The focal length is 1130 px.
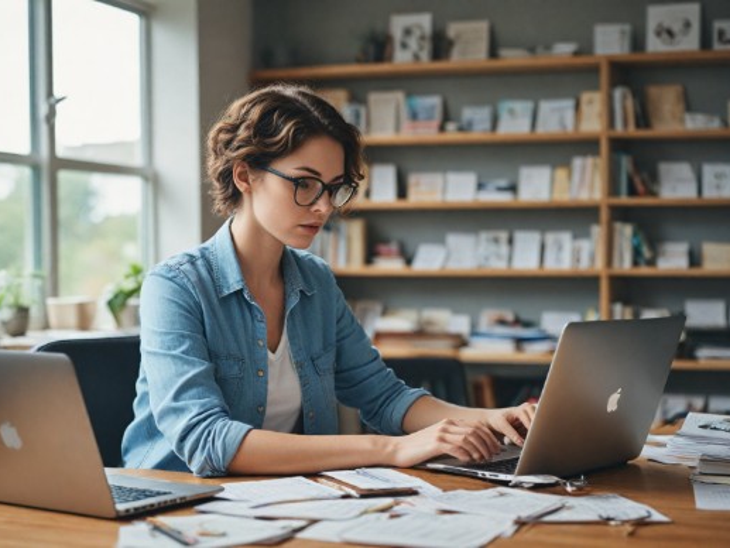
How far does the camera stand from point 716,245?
5.16 meters

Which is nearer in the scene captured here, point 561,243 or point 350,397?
point 350,397

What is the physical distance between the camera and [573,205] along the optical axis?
16.8 ft

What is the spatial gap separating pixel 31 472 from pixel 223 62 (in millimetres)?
3886

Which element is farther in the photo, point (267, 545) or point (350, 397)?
point (350, 397)

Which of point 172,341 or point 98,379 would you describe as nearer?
point 172,341

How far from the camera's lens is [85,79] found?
15.1 ft

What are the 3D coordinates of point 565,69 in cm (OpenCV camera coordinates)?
(94, -95, 529)

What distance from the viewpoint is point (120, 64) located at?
16.1 feet

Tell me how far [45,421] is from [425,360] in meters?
1.54

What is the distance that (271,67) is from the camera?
5.55 metres

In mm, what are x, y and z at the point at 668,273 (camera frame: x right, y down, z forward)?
(1332, -3, 4987)

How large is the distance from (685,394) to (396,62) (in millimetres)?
2052

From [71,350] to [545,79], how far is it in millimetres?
3532

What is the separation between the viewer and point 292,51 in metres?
5.60

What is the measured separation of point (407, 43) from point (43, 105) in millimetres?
1893

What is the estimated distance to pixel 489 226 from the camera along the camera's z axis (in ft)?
17.9

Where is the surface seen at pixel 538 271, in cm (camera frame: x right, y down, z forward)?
(79, -1, 514)

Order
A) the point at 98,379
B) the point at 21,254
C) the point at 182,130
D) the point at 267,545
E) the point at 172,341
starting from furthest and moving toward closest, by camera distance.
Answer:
the point at 182,130 > the point at 21,254 > the point at 98,379 > the point at 172,341 > the point at 267,545

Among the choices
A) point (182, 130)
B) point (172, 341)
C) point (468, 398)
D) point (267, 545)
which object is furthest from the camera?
point (182, 130)

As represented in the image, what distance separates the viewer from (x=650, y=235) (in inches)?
208

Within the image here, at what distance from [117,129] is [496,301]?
1973 millimetres

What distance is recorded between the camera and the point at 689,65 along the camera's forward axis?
5.18 m
